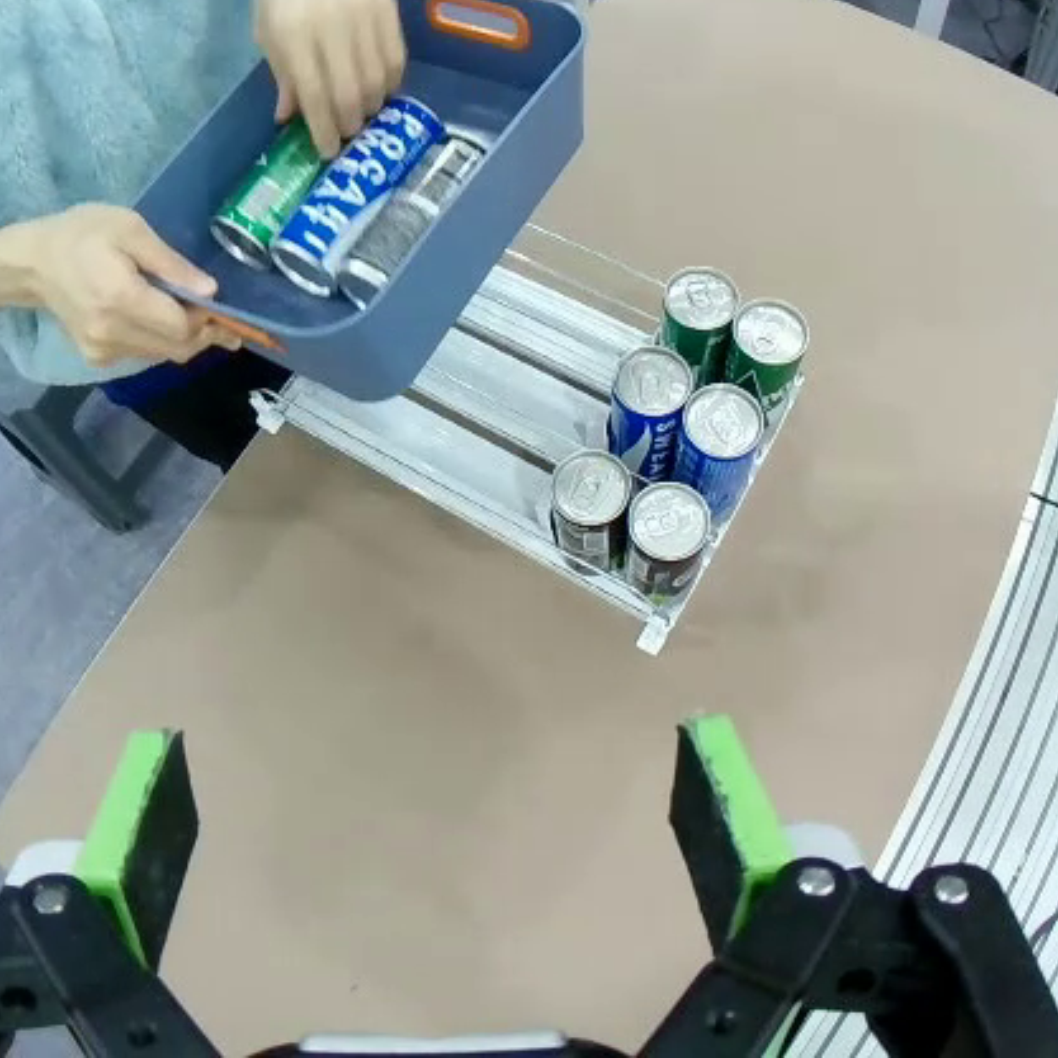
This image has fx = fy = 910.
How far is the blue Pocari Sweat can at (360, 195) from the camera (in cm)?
56.5
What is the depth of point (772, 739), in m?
0.602
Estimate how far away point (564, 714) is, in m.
0.635
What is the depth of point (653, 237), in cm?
78.6
